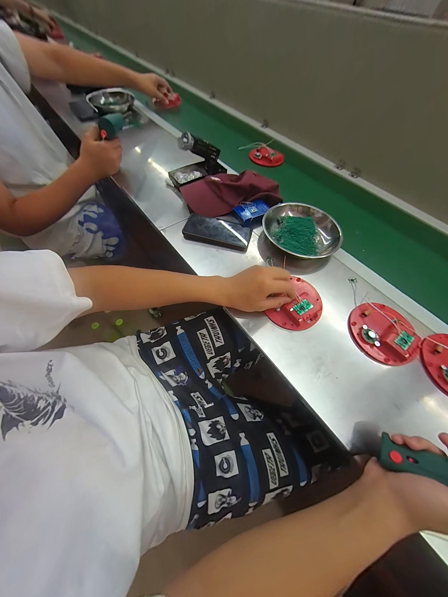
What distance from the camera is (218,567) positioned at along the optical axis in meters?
0.235

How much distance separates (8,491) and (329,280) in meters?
0.552

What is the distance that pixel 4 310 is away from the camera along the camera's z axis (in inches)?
8.04

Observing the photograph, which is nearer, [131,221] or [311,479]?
[311,479]

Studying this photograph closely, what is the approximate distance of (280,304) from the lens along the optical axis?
0.360 m

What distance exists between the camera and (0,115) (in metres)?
0.528

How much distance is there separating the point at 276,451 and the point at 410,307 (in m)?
0.417

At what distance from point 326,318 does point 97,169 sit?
0.757 meters

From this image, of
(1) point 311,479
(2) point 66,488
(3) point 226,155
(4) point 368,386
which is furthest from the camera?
(3) point 226,155

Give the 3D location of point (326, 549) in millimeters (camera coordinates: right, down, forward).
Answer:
(117, 288, 221)

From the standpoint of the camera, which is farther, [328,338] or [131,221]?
[131,221]

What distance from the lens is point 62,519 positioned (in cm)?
18.3

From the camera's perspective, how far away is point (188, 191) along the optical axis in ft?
1.749

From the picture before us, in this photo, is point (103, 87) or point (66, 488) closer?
point (66, 488)

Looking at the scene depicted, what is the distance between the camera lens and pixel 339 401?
31.6 cm

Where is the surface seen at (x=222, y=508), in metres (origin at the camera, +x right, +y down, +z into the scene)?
(-0.003, 0.389, 0.355)

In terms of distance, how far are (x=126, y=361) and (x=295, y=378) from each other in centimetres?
31.7

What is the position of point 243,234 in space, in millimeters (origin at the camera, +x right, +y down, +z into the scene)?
(49, -160, 479)

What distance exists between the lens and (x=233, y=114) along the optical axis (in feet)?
2.963

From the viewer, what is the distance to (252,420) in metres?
0.429

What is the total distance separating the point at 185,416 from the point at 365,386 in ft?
1.075

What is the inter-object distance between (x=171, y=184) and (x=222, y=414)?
0.637m

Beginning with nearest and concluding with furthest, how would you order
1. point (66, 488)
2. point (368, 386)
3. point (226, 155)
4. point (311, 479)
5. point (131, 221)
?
point (66, 488) < point (368, 386) < point (311, 479) < point (131, 221) < point (226, 155)
